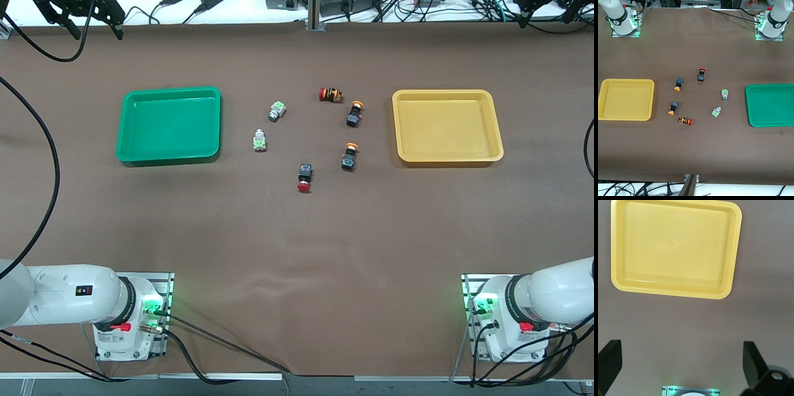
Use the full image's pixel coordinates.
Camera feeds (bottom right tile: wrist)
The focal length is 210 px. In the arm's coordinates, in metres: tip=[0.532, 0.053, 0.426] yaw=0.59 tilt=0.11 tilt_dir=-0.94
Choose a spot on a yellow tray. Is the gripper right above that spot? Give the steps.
Yellow tray: pixel (672, 245)
Where the gripper would land: (692, 258)
Gap right in the image ≈ -0.053 m
Gap up in the image ≈ 0.037 m
Image right, in the arm's axes = (cos(yaw), sin(yaw)) = (cos(0.59), sin(0.59)) = (0.831, 0.556)
Image up, in the arm's axes = (-sin(yaw), cos(yaw)) = (-0.556, 0.831)
Move = gap right × image right + gap up × image up = -0.053 × (0.831, 0.556) + 0.037 × (-0.556, 0.831) = (-0.065, 0.001) m
New position = tip + move = (0.532, 0.053) + (-0.065, 0.001) = (0.467, 0.054) m
Length of the move = √((-0.065)² + 0.001²) = 0.065 m
Lined up (within 0.02 m)? 0.065 ≥ 0.02, so no
